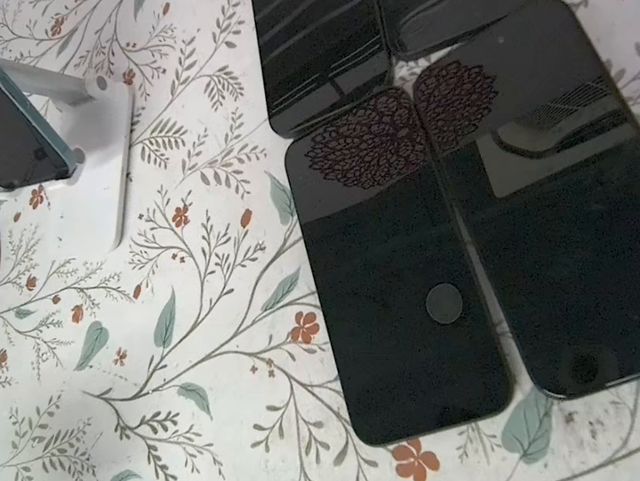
Q1. Give me the width of the black phone at pixel (425,375), please. Tell me briefly.
A1. Something like 0.069 m.

Q2. what is distance between the dark glossy phone at pixel (602,271) and the white stand at pixel (86,107)
Answer in a sentence.
A2. I'd say 0.320 m.

Q3. what length is the black phone at pixel (425,375)
Tell me briefly.
A3. Estimated 0.144 m.

